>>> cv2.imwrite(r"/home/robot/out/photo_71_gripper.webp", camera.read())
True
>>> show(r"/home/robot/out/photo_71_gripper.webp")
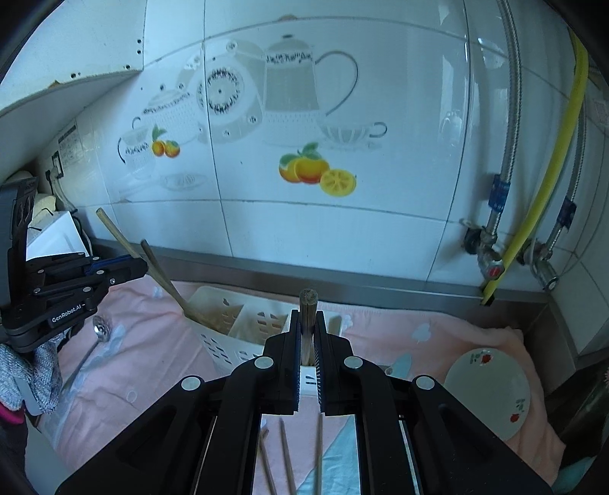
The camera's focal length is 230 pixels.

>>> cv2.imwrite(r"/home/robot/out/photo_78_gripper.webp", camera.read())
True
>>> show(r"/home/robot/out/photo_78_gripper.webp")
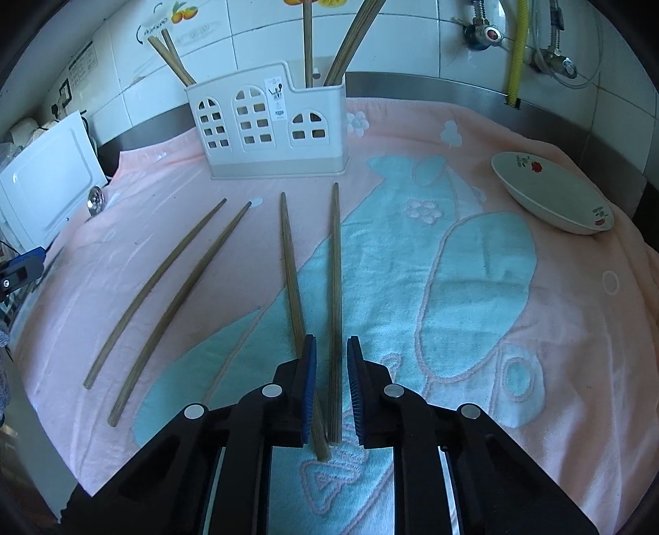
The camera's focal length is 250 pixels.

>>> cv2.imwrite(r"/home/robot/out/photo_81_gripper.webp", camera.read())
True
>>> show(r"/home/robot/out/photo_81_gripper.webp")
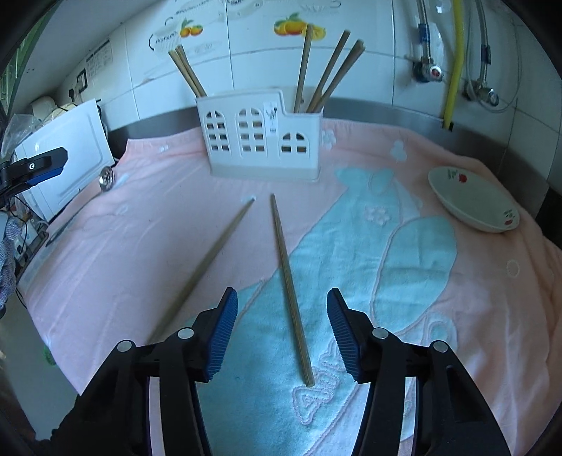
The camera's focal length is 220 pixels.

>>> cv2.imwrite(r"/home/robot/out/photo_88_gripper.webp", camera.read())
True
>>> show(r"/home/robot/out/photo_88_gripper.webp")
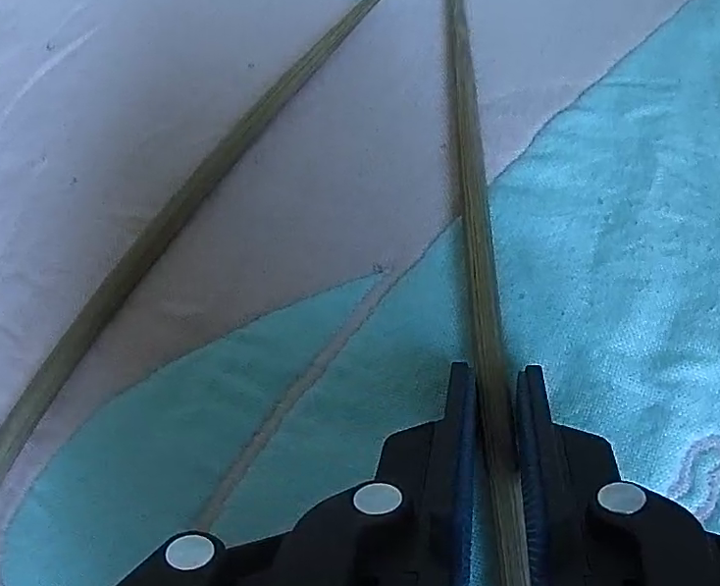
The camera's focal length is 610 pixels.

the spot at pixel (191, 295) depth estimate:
15 cm
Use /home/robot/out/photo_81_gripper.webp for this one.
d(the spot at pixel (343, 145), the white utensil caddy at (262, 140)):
18 cm
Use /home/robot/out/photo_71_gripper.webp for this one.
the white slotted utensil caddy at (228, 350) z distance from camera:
27 cm
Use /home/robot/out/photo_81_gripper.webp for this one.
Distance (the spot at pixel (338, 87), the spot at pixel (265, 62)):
16 cm
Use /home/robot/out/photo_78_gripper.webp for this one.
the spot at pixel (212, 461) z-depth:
6 cm
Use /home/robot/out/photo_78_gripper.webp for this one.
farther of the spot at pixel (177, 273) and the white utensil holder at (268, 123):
The white utensil holder at (268, 123)
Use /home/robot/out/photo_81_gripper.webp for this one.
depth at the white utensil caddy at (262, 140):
29 cm
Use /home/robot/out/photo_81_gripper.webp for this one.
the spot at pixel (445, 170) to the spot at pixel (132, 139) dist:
78 cm
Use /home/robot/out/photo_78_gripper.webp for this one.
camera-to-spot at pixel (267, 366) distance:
13 cm
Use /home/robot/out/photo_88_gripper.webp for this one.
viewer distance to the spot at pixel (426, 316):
14 cm
